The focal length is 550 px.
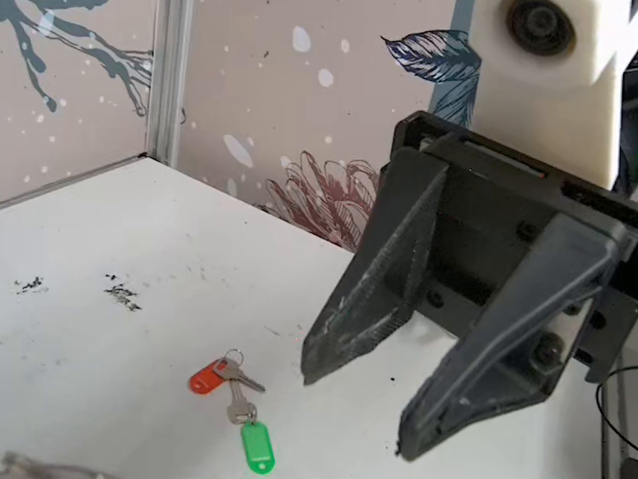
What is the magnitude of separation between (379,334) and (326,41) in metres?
0.63

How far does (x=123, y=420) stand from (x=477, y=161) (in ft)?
1.24

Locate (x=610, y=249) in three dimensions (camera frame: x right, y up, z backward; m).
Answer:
(0.086, -0.002, -0.168)

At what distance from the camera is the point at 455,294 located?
215 mm

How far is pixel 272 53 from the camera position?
31.60 inches

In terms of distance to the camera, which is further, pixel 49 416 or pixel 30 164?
pixel 30 164

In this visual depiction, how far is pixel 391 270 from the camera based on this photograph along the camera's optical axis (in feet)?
0.64

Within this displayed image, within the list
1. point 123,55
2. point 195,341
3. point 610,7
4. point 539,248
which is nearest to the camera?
point 610,7

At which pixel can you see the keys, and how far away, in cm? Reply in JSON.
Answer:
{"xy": [239, 405], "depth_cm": 50.5}

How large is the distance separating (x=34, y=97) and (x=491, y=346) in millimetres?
725

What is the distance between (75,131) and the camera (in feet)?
2.59

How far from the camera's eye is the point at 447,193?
7.86 inches

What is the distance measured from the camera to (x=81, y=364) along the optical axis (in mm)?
501

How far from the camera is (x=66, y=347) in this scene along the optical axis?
0.51 meters

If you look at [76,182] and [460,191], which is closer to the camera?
[460,191]

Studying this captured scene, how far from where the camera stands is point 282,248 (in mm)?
754

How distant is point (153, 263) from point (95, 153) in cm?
28.0

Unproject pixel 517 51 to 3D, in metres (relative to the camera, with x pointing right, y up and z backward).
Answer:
(0.055, 0.050, -0.155)
